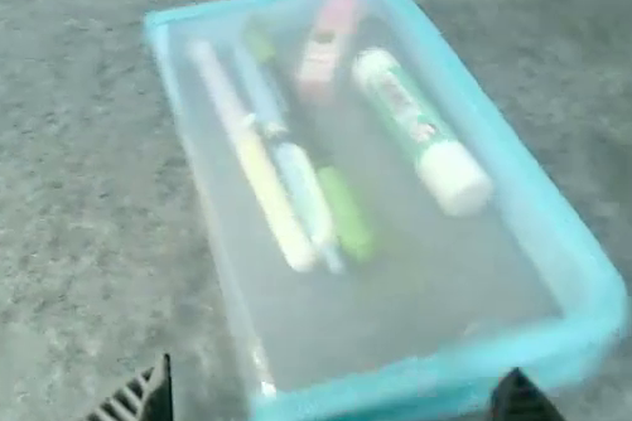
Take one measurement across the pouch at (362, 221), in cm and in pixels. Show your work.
Actual size ≈ 11.7 cm
Endpoints: (214, 260), (545, 175)
Size in pixels = √((545 - 214)² + (260 - 175)²) = 342 px
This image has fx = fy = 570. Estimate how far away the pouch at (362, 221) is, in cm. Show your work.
Distance from the camera = focal length · actual size / size in pixels = 570 · 11.7 / 342 = 19.5 cm
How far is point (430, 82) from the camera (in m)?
0.229
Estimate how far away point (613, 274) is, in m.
0.170
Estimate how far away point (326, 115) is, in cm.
23.3
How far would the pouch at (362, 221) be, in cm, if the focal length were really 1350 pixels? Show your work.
Distance from the camera = focal length · actual size / size in pixels = 1350 · 11.7 / 342 = 46.2 cm
